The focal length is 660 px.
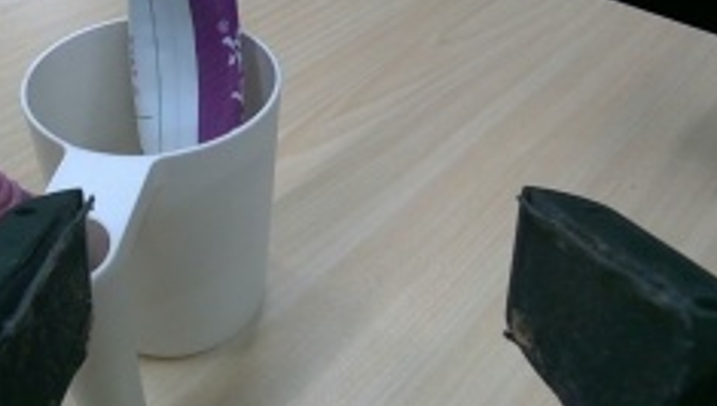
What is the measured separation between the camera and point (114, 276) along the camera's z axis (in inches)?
5.53

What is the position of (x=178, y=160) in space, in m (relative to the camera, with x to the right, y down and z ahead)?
(-0.046, -0.011, 0.166)

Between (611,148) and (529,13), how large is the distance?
0.454 feet

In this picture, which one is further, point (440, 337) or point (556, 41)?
point (556, 41)

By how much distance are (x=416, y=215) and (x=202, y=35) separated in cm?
13.9

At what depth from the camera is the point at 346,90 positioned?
366 mm

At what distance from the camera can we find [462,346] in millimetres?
254

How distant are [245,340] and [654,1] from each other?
684 mm

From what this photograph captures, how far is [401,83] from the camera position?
1.237 ft

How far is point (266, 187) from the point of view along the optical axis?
8.11 inches

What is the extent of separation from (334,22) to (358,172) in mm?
143

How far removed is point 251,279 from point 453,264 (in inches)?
3.65

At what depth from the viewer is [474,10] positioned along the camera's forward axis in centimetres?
44.8

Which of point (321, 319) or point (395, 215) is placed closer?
point (321, 319)

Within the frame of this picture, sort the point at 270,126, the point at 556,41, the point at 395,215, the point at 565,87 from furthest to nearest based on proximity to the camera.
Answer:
the point at 556,41 → the point at 565,87 → the point at 395,215 → the point at 270,126

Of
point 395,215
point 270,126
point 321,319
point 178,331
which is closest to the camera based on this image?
point 270,126

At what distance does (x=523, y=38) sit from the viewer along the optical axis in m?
0.427

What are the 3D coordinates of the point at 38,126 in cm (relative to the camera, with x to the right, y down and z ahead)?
(-8.7, -2.1, 16.9)

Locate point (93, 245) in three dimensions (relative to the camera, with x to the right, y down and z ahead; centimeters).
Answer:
(-6.0, 1.0, 14.2)

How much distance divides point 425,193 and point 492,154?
4.8cm

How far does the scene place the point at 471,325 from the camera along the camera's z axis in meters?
0.263

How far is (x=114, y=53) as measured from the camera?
215 millimetres

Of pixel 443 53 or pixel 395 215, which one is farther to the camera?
pixel 443 53
